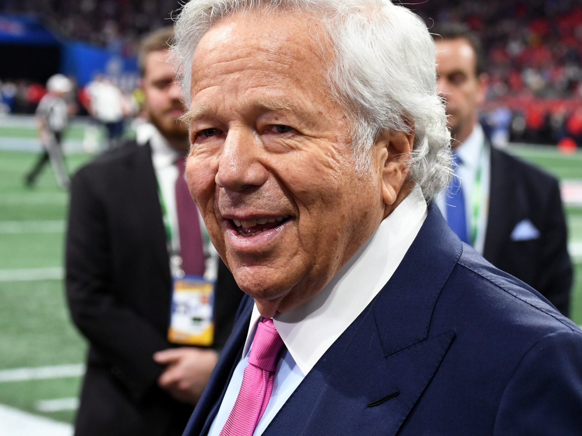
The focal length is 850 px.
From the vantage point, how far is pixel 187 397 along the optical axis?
9.87 feet

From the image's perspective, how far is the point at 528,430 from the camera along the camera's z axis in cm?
120

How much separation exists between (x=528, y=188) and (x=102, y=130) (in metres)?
29.8

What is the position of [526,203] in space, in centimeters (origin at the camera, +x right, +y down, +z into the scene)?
(92, -6, 332)

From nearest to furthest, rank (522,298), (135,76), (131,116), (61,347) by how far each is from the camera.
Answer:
1. (522,298)
2. (61,347)
3. (131,116)
4. (135,76)

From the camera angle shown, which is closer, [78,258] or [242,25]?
[242,25]

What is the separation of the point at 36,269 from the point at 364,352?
26.2 feet

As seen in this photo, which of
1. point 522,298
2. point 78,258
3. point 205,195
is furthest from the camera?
point 78,258

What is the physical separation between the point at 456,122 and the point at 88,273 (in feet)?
5.36

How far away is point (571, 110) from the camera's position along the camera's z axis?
37.7 m

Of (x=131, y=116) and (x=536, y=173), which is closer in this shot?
(x=536, y=173)

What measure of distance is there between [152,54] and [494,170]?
4.89ft

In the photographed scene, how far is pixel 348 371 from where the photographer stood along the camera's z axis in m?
1.46

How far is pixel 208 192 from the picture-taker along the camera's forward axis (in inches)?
63.6

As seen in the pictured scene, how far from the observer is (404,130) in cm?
158

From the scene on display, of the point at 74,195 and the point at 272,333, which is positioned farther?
the point at 74,195

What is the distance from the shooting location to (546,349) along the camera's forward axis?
1.22m

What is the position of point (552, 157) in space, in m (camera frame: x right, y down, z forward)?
(9.18, -2.12, 29.75)

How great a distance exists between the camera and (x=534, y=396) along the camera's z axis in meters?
1.21

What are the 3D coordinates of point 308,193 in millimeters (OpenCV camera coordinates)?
(31, -42, 1482)

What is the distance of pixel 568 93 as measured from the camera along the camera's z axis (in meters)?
39.4

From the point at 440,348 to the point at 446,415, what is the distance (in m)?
0.11

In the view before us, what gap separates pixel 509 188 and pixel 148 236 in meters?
1.42
